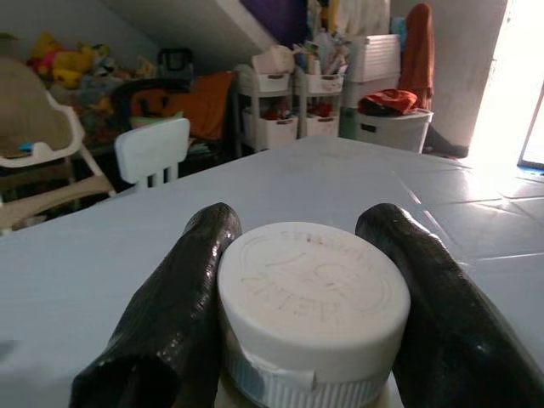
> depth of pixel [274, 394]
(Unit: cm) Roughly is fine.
~6 cm
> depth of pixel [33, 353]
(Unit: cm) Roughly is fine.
~21 cm
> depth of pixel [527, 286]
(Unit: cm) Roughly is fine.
~27 cm
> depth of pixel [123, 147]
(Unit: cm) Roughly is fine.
~104 cm
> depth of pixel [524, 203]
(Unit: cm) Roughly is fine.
~42 cm
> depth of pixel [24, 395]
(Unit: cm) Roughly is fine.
~19 cm
